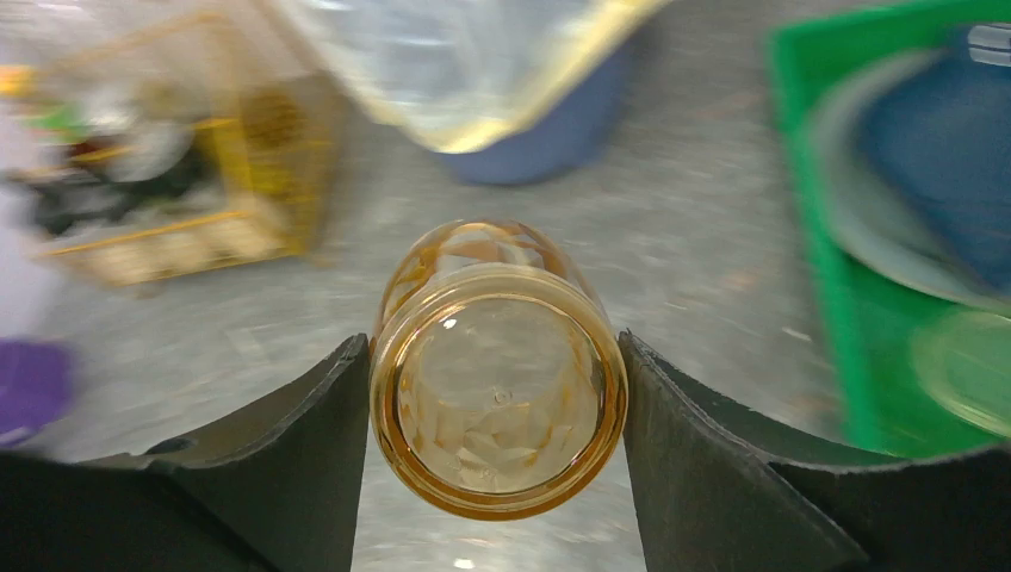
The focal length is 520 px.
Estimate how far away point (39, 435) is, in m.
0.57
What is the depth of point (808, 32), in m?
0.40
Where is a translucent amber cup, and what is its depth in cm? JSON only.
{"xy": [500, 381], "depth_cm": 12.8}
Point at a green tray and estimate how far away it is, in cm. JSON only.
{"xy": [875, 310], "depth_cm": 35.0}
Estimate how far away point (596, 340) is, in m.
0.13
